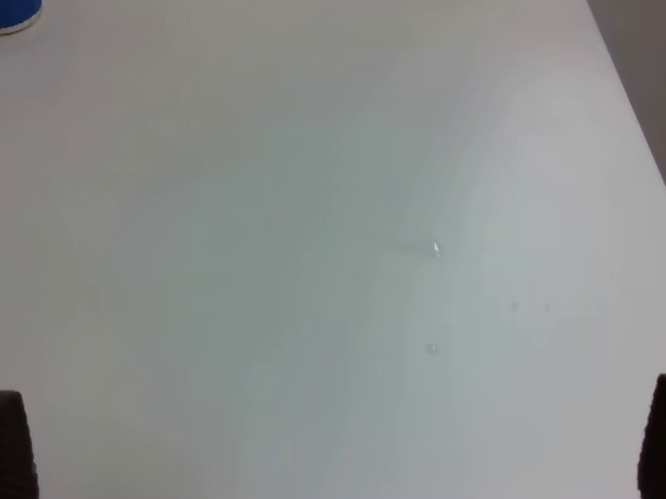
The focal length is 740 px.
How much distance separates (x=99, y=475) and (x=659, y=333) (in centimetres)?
29.0

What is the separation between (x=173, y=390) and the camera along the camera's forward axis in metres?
0.35

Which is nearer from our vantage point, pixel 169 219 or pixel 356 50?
pixel 169 219

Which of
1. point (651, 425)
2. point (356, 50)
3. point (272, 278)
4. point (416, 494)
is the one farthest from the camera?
point (356, 50)

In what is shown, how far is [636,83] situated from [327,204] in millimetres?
504

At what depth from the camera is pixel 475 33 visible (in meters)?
0.55

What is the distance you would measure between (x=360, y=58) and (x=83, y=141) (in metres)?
0.20

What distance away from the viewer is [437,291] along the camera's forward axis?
402mm

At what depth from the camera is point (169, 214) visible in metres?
0.42

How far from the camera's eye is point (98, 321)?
0.37 m

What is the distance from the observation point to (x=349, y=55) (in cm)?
52.6

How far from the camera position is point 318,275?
0.40m

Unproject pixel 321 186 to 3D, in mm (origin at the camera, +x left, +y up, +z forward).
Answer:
(7, 38, 445)

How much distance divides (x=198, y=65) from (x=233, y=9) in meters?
0.07

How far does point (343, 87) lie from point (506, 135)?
0.11m

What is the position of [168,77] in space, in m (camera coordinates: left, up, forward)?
(0.110, 0.115, 0.496)

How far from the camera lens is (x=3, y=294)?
1.247ft

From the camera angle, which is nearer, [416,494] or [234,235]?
[416,494]

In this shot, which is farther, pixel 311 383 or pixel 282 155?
pixel 282 155

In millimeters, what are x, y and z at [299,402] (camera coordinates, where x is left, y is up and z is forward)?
(16, -74, 354)

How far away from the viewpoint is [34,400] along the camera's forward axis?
0.34 metres

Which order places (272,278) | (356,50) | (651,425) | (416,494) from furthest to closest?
(356,50) > (272,278) > (416,494) > (651,425)

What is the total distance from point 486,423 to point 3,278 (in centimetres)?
25.8
